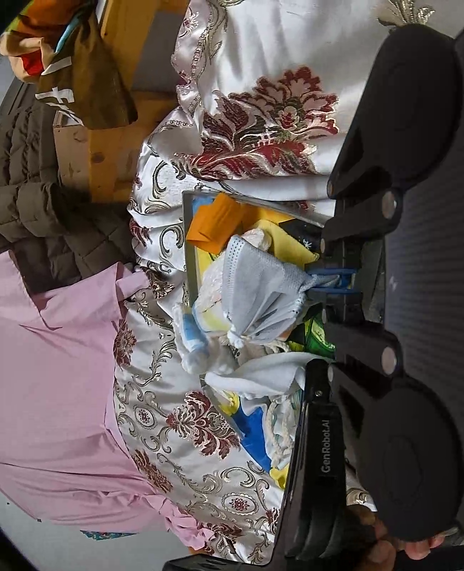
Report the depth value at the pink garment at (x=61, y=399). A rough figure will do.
70 centimeters.
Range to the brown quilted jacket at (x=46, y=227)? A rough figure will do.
40 centimeters.
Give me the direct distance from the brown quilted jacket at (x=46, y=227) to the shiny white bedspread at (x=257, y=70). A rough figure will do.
49 centimeters.
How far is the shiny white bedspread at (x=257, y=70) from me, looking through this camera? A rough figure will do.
13 centimeters.
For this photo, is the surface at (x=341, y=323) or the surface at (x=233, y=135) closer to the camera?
The surface at (x=341, y=323).
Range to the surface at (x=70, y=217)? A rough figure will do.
47 centimeters.
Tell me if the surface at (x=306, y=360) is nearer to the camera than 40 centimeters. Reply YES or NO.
YES.
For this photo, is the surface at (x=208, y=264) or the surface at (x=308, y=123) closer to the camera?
The surface at (x=308, y=123).
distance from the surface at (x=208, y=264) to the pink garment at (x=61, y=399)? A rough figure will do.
83 centimeters.
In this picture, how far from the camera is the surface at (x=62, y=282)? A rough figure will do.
58 centimeters.
